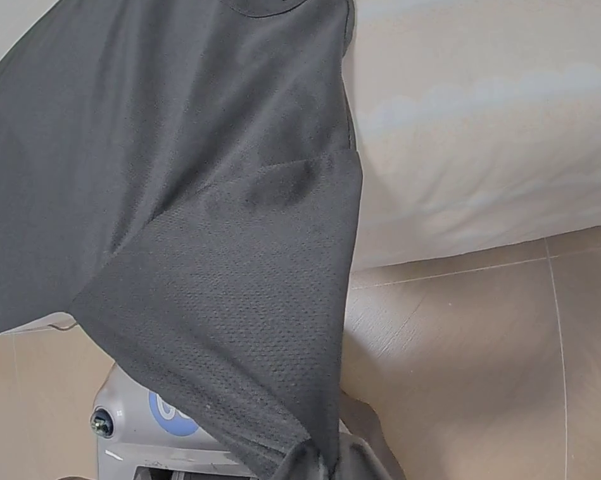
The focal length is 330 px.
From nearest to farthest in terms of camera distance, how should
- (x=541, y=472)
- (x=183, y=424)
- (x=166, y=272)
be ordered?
1. (x=166, y=272)
2. (x=183, y=424)
3. (x=541, y=472)

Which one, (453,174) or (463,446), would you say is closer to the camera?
(453,174)

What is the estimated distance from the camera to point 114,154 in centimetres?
21.1

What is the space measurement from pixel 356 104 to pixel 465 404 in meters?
0.539

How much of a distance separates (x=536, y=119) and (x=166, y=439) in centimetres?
50.5

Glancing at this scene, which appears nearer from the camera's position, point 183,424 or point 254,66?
point 254,66

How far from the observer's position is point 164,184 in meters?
0.185

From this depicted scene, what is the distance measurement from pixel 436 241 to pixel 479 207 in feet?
0.186

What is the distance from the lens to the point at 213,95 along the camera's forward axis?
19.5cm

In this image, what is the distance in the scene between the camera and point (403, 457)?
0.502 meters

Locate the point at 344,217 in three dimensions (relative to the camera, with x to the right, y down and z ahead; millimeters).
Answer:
(20, -10, 150)

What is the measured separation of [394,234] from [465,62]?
0.422 feet

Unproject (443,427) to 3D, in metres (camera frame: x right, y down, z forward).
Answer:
(0.252, 0.330, 0.491)

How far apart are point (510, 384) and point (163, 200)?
0.590 metres

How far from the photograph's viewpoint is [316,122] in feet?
0.555

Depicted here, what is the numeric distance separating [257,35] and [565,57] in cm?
19.2

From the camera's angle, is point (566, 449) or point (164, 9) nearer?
point (164, 9)

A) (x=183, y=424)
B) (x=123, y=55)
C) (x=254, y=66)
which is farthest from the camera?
(x=183, y=424)

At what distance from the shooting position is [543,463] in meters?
0.411

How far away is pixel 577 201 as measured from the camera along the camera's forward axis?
8.10 inches

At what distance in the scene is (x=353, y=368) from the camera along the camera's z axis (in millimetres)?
570

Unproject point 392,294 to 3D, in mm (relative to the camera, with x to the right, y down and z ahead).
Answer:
(169, 98, 577)

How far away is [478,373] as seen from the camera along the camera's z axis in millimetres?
491
